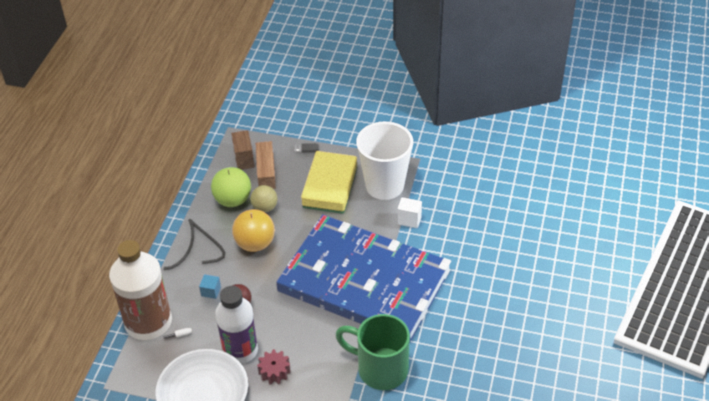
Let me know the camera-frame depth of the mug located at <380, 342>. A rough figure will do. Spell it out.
five feet
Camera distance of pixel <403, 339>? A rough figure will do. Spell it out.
five feet
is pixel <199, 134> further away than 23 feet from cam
no
